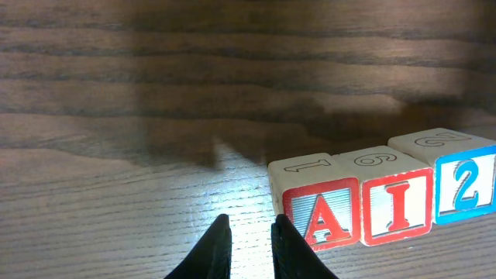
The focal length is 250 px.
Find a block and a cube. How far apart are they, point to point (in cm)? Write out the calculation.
Block: at (459, 153), depth ~ 9.5 cm
Cube: at (395, 177), depth ~ 9.4 cm
Gap in the image plane ~ 2.7 cm
Depth gap = 9.5 - 9.4 = 0.1 cm
Straight-line distance = sqrt(gap in the image plane**2 + depth gap**2) = sqrt(2.7**2 + 0.1**2) = 2.7 cm
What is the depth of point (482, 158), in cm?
9.6
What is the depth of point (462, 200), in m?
0.099
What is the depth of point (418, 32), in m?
0.111
